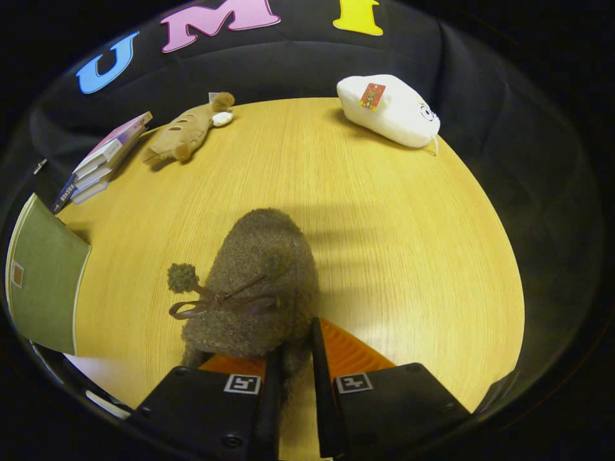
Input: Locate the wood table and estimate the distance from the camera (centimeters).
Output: (396, 244), 19.4 cm
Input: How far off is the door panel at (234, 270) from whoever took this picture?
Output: This photo doesn't show any door panel.
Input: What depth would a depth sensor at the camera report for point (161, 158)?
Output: 29.8 cm.
